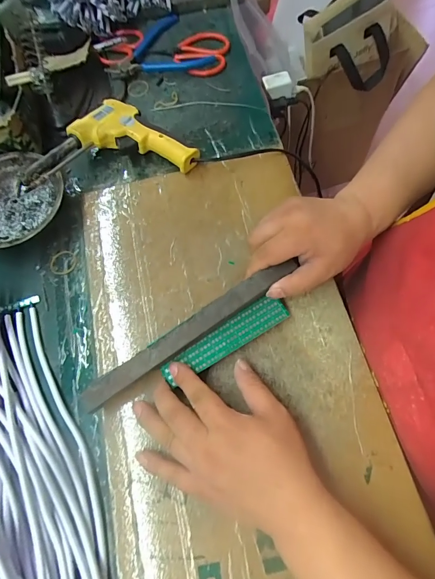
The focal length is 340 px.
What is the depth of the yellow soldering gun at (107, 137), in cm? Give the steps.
Endpoints: (20, 177), (199, 155)
Actual size ≈ 22.5 cm
Size in the image = √((199 - 20)² + (177 - 155)²) = 180 px
Depth = focal length · actual size / size in the image = 340 · 22.5 / 180 = 42.5 cm
